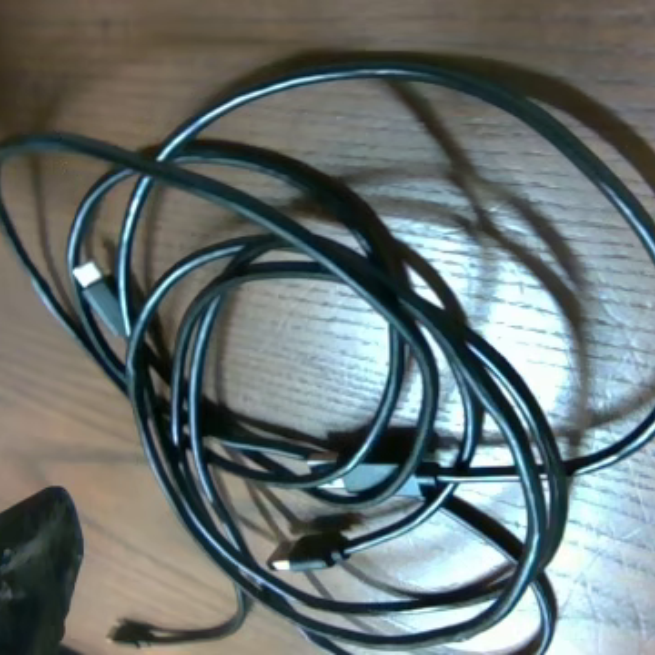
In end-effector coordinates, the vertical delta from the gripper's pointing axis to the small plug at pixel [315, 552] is 9 centimeters down.
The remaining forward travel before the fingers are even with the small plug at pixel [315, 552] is 9 centimeters.
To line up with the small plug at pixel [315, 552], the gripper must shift left.
